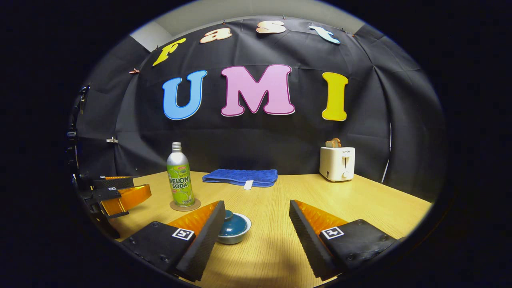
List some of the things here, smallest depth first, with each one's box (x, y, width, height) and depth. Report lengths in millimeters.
blue lidded bowl: [218, 210, 33, 34], 157 mm
green melon soda bottle: [166, 142, 29, 65], 280 mm
round brown coaster: [170, 198, 31, 13], 325 mm
white toaster: [320, 147, 35, 35], 476 mm
pink letter M: [221, 64, 74, 52], 577 mm
yellow letter I: [322, 72, 26, 49], 580 mm
blue towel: [202, 169, 76, 18], 584 mm
blue letter U: [162, 70, 45, 50], 635 mm

